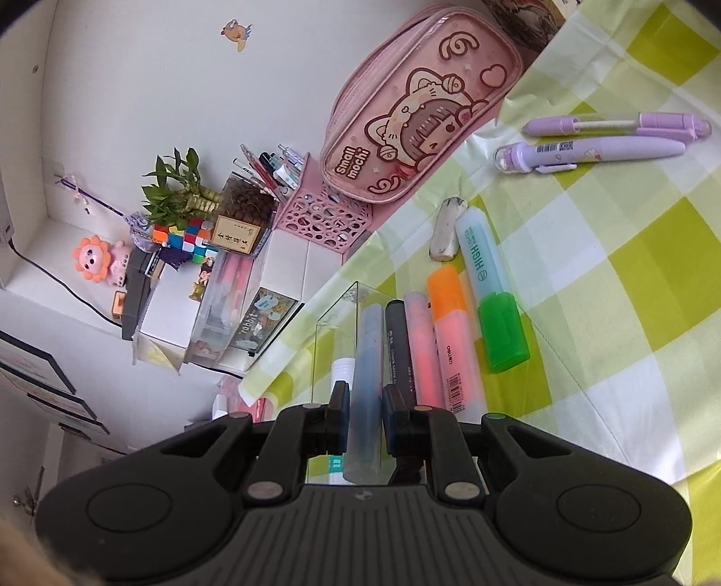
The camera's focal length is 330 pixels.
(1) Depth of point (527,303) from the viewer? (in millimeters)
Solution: 169 mm
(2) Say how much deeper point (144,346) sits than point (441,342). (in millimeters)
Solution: 175 mm
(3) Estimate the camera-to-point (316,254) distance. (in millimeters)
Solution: 402 mm
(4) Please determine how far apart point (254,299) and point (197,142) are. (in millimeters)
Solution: 216 mm
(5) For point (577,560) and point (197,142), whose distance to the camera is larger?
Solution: point (197,142)
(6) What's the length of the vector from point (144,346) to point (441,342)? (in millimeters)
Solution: 375 mm
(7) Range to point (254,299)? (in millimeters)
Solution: 351 mm
